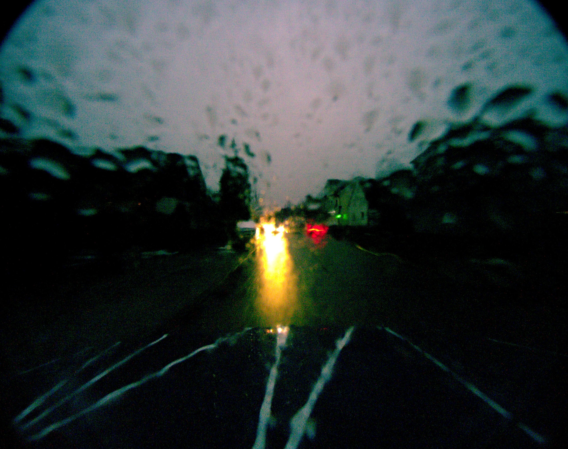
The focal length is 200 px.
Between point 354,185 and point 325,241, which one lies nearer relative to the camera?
point 325,241

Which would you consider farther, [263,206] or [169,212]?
[263,206]

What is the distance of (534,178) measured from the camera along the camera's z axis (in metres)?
13.2

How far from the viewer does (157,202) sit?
13756 mm

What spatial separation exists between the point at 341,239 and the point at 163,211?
15732mm

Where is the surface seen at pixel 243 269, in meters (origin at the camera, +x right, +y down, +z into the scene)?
(-1.62, 1.64, 7.70)

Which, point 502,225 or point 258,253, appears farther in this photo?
point 502,225

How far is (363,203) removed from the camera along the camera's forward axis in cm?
3643

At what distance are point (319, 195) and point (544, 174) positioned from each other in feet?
90.6

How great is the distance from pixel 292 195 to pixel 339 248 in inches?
788

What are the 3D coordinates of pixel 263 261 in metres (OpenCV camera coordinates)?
(-0.96, 1.60, 9.11)

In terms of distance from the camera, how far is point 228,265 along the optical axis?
8.26 m

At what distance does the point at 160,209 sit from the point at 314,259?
11328 millimetres

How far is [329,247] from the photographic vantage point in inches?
560

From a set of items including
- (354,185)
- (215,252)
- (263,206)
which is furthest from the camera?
(354,185)

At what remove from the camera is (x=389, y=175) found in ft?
58.2

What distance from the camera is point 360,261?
8579mm

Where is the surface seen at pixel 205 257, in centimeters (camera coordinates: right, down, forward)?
(-394, 152, 984)

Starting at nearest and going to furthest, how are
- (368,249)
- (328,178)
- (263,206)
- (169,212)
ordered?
(368,249)
(169,212)
(263,206)
(328,178)

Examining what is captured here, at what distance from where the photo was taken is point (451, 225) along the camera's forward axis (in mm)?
18493

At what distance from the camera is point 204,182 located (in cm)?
2139

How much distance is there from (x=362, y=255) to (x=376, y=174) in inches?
434

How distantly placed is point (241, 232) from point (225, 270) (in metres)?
8.79
